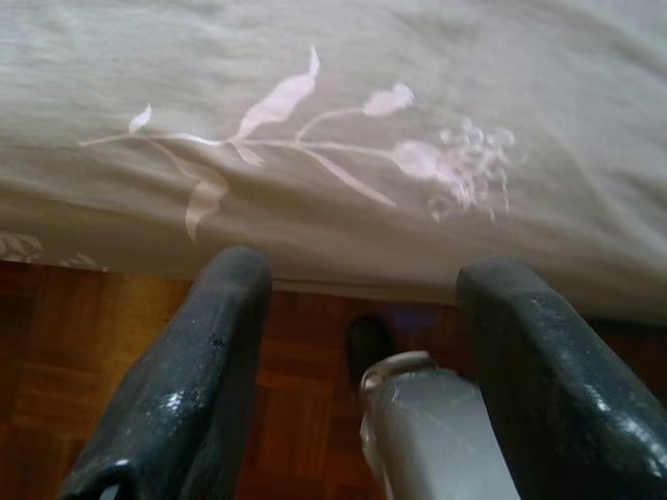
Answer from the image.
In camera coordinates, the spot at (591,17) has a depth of 10 inches.
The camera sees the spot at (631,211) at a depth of 9 inches.
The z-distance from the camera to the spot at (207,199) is 10 inches.
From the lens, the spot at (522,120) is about 9 inches away.
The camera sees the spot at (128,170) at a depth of 10 inches.
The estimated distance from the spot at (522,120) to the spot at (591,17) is 3 inches.
